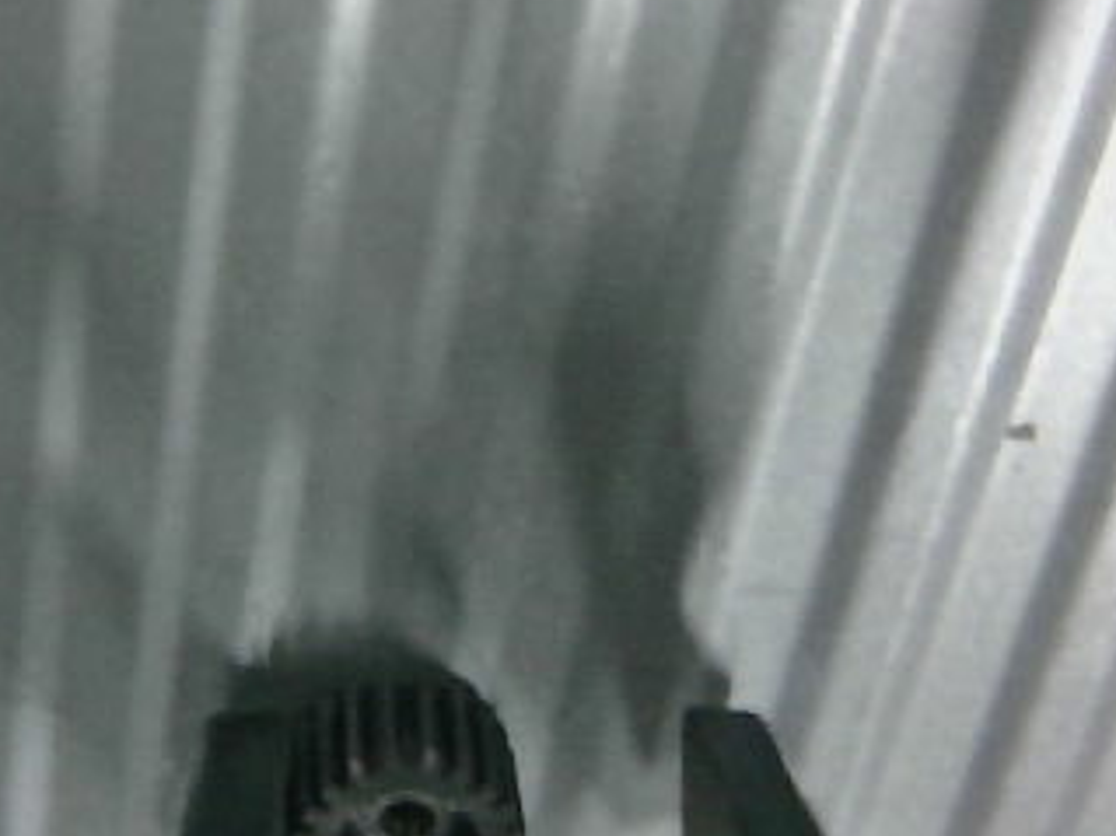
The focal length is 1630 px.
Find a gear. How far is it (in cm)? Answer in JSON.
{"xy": [400, 792], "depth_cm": 14.5}
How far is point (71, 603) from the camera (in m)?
0.149
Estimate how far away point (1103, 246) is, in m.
0.136
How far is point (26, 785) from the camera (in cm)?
15.8
